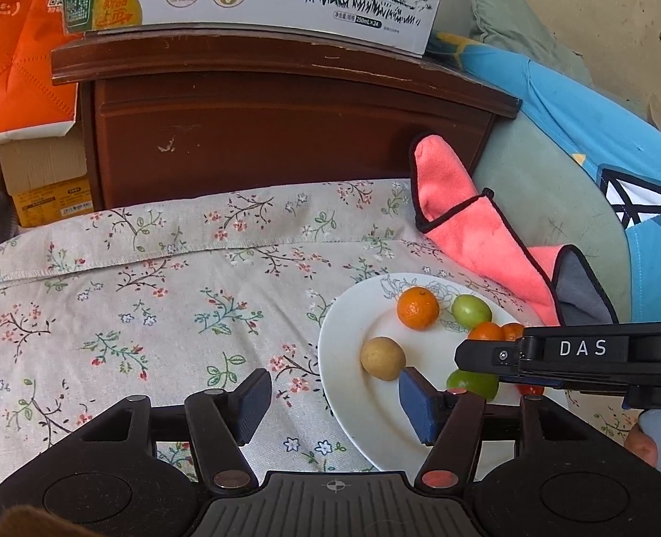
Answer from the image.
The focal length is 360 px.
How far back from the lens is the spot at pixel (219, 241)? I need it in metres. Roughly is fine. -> About 0.29 m.
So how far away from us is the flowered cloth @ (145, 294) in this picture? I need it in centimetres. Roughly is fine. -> About 24 cm.
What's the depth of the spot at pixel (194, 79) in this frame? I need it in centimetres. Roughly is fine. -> About 24 cm.
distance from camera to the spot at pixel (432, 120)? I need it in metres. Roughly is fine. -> About 0.36 m.
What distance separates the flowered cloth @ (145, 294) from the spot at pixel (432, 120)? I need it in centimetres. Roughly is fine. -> About 33 cm.
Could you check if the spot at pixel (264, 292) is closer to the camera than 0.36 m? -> Yes.
